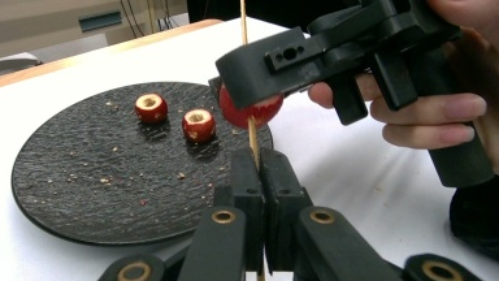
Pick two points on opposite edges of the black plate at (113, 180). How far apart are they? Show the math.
Actual size ≈ 16.6 cm
Edges: (11, 182), (230, 151)
Size in pixels = √((230 − 11)² + (182 − 151)²) = 221 px
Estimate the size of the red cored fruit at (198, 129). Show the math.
Actual size ≈ 3.1 cm
Edges: (198, 109), (198, 142)
Size in pixels = 142 − 109 = 33 px
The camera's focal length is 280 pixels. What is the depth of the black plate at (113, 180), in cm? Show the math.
Depth = focal length × actual size ÷ size in pixels = 280 × 16.6 ÷ 221 = 21.0 cm
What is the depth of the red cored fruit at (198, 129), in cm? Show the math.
Depth = focal length × actual size ÷ size in pixels = 280 × 3.1 ÷ 33 = 26.3 cm
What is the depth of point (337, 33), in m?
0.118
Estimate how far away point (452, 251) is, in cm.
18.8
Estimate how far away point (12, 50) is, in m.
1.216
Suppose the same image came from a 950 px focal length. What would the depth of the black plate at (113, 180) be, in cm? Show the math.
Depth = focal length × actual size ÷ size in pixels = 950 × 16.6 ÷ 221 = 71.4 cm
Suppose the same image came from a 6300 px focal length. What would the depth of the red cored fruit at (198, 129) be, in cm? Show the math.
Depth = focal length × actual size ÷ size in pixels = 6300 × 3.1 ÷ 33 = 591.8 cm
